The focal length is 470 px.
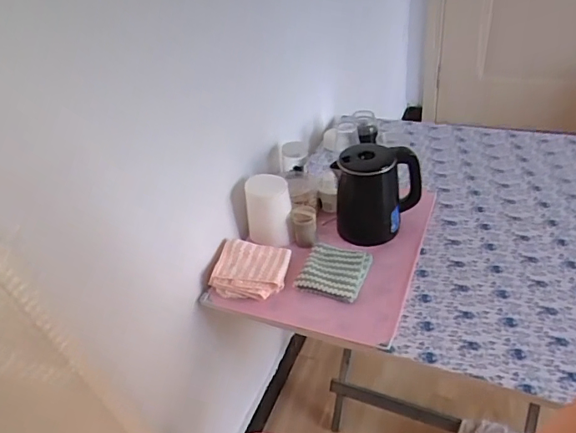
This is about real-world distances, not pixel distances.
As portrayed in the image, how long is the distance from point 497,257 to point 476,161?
368mm

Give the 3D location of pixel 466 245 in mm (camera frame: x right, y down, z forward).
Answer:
(354, 57, 930)

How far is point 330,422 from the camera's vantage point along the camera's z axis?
1.309m

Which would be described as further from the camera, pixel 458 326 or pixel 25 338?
pixel 458 326

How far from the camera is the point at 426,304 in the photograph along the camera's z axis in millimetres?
817

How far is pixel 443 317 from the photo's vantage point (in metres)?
0.792

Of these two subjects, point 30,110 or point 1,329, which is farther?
point 30,110

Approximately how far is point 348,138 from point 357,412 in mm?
748

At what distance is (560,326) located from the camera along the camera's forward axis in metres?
0.749

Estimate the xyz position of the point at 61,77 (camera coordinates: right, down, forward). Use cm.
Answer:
(-51.1, -31.3, 105.7)

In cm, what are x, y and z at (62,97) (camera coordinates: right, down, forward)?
(-53.6, -28.2, 111.1)

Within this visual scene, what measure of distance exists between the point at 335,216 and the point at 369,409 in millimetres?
547

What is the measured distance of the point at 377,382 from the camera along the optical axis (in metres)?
1.266

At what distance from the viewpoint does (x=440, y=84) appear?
8.237ft

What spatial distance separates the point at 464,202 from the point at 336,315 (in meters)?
0.446

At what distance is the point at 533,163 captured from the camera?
113.1cm

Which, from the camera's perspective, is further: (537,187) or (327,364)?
(327,364)

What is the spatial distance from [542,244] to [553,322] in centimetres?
20.1

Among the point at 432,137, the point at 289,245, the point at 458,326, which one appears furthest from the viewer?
the point at 432,137

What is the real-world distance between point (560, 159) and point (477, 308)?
1.848 feet

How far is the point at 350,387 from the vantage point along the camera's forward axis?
49.48 inches

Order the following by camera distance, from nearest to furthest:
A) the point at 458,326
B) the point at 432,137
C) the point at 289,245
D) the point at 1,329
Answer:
the point at 1,329, the point at 458,326, the point at 289,245, the point at 432,137

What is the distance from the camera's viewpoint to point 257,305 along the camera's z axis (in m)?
0.856
